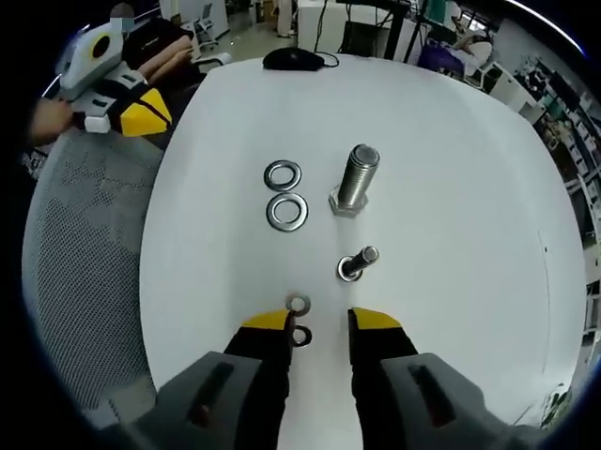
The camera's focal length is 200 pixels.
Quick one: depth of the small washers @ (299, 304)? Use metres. Approx. 0.142 metres.
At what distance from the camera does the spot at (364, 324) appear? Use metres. Approx. 0.086 metres.
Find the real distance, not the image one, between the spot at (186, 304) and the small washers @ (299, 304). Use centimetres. Approx. 10.0 centimetres.
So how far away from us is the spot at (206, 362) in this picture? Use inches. Approx. 2.1 inches.
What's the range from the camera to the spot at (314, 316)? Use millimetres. Approx. 139 millimetres.
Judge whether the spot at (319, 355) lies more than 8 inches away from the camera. No.
